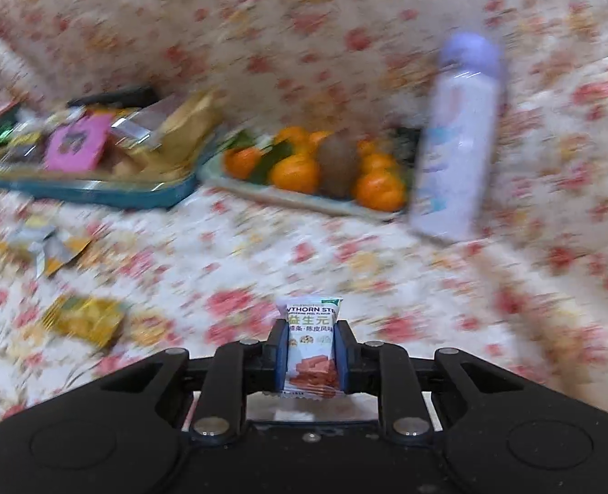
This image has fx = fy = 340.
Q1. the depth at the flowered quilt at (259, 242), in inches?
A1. About 9.8 in.

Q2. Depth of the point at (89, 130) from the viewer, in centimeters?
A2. About 27.6 cm.

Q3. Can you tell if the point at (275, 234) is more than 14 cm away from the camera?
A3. yes

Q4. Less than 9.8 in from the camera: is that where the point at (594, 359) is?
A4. yes

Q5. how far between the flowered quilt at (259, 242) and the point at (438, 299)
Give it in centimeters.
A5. Just about 13.6 cm.

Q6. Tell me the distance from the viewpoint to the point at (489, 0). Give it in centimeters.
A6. Approximately 22.9 cm.

